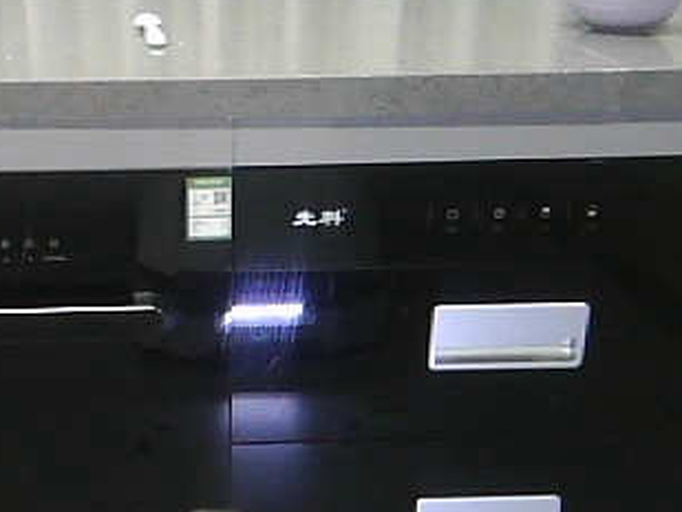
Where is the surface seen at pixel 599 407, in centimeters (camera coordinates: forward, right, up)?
(124.3, 27.6, -16.6)

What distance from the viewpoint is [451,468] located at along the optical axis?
4.061ft

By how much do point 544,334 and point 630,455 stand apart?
0.189 metres

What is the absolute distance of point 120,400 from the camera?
3.704 feet

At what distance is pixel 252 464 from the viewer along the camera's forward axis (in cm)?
119.0

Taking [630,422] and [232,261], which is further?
[630,422]

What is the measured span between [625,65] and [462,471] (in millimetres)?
458

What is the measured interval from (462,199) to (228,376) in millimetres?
299

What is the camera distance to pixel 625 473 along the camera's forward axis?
1280 millimetres

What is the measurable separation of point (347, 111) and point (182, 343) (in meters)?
0.290

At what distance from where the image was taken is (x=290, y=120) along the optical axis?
1054 mm

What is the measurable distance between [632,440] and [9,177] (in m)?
0.733

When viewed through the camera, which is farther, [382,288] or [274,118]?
[382,288]

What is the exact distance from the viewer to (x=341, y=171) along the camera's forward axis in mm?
1092

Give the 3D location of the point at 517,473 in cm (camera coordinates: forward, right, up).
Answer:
(125.5, 19.4, -24.3)

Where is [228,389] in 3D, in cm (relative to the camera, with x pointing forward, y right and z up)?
(115.2, -11.8, -14.2)

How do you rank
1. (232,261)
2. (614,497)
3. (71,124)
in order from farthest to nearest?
(614,497) > (232,261) > (71,124)

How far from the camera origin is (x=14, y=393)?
1.101 m

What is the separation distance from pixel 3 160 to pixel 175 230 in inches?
7.18

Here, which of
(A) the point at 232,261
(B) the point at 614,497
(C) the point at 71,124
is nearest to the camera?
(C) the point at 71,124

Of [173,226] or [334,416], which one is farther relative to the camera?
[334,416]

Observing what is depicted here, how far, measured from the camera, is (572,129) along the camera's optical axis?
1.120 metres

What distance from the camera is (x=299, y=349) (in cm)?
115.2
